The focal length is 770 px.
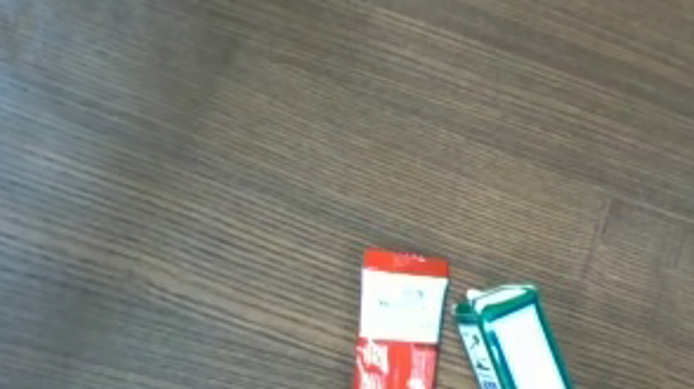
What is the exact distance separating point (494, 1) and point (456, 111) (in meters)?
0.052

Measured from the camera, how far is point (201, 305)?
0.290 m

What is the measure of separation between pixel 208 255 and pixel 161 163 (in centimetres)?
3.8

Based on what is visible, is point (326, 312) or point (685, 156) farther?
point (685, 156)

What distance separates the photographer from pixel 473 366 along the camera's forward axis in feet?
0.950

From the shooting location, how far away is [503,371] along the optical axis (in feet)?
0.865

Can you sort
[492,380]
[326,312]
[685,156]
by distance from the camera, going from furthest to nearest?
1. [685,156]
2. [326,312]
3. [492,380]

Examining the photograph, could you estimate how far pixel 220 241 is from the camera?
29.4cm

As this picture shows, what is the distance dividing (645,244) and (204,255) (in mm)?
177

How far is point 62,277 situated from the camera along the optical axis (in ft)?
0.943

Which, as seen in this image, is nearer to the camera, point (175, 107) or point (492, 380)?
point (492, 380)

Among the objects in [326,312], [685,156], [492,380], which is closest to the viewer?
[492,380]

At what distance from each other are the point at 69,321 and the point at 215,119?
86 mm

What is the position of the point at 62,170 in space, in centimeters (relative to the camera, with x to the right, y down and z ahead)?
(-9.7, -0.8, 29.3)

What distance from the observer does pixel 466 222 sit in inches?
11.94

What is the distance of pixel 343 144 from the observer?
30.3 cm

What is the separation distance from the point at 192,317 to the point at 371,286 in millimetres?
64

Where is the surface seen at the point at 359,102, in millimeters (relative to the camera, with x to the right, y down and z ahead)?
(6, -36, 306)

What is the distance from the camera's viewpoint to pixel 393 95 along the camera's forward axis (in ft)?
1.009

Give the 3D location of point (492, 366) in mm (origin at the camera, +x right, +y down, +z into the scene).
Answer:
(51, 61, 267)

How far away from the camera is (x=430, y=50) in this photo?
0.312 m

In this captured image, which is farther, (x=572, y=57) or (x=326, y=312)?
(x=572, y=57)
